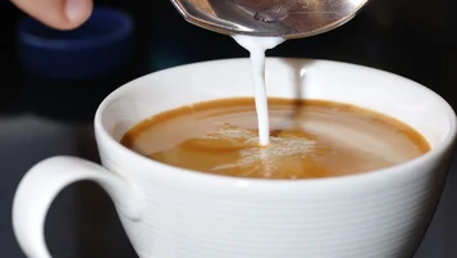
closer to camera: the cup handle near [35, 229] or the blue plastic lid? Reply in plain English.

Pretty sure it's the cup handle.

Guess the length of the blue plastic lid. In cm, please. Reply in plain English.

It comes to about 4.3 cm.

